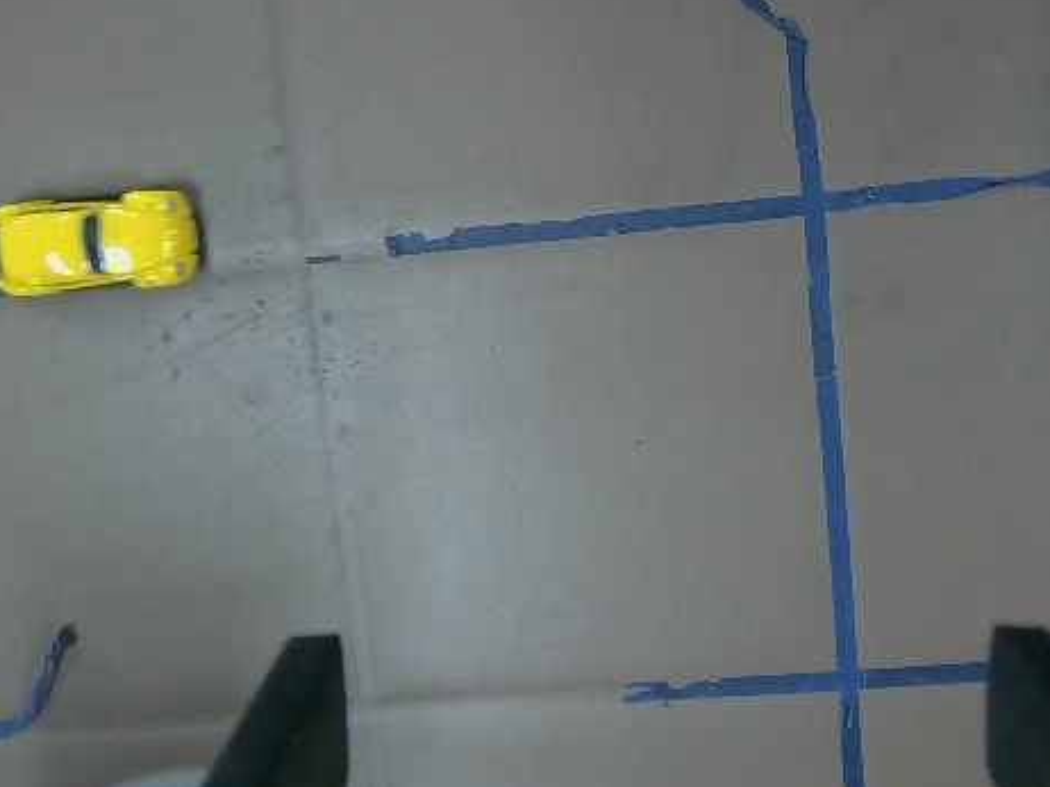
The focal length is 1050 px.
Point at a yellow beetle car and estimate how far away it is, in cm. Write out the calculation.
Location: (44, 249)
Edges: (85, 200), (92, 284)
Size in the image = √((92 - 85)² + (284 - 200)²) = 84 px
Real size ≈ 4.1 cm
Depth = focal length × real size / size in the image = 1050 × 4.1 / 84 = 51.2 cm
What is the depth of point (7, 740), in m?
0.568
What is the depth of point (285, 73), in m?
0.517
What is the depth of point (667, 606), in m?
0.530
